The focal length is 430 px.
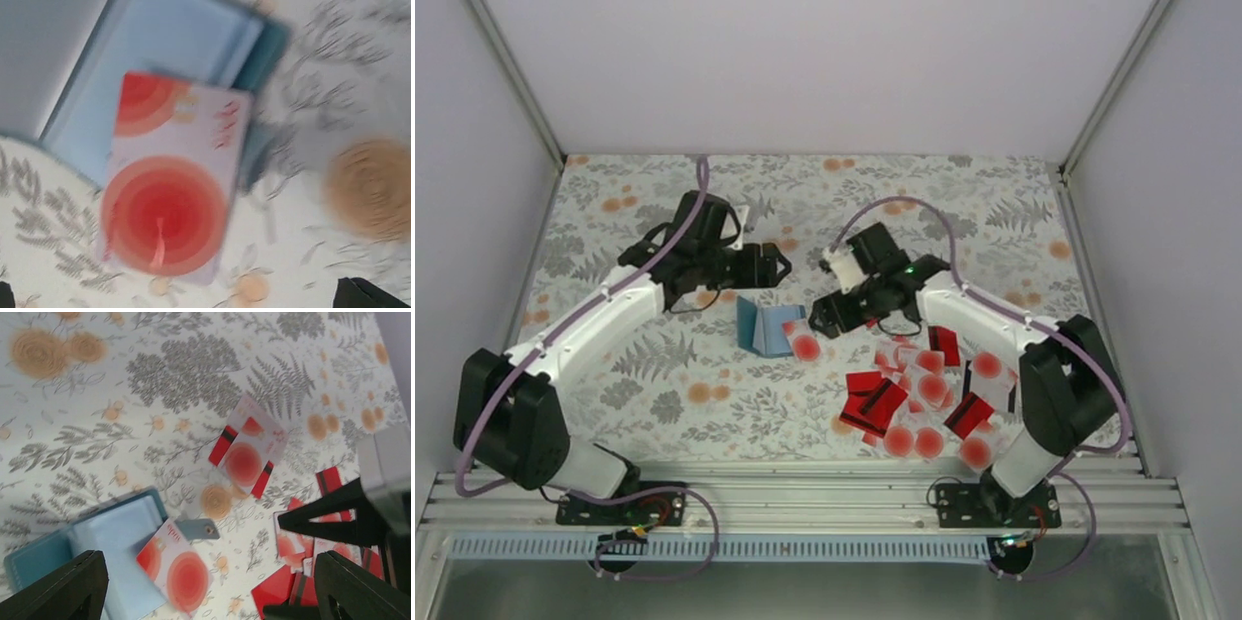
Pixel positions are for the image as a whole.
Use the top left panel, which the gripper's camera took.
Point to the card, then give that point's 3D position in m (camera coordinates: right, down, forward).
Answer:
(174,175), at (-0.014, 0.009, 0.183)

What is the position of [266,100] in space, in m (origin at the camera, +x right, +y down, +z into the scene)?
(0.025, -0.023, 0.188)

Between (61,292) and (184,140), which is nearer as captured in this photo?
(184,140)

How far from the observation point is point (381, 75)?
6.98 inches

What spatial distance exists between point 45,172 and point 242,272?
11.0 cm

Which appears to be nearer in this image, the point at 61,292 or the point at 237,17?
the point at 237,17

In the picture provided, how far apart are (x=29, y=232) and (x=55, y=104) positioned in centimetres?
6.8

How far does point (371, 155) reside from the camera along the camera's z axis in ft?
0.58

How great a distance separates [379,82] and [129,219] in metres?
0.12

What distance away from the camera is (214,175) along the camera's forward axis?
0.18 meters

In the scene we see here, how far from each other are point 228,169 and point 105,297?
88 millimetres

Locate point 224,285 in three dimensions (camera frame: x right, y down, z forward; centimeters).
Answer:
(0.8, 5.7, 19.1)

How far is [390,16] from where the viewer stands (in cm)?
17.7

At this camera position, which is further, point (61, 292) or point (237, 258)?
point (61, 292)

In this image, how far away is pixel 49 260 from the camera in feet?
0.70

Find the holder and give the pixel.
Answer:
[33, 33]

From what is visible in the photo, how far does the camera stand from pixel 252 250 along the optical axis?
18.8cm

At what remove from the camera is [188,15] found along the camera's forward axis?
0.18 meters

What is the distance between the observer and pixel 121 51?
7.59 inches
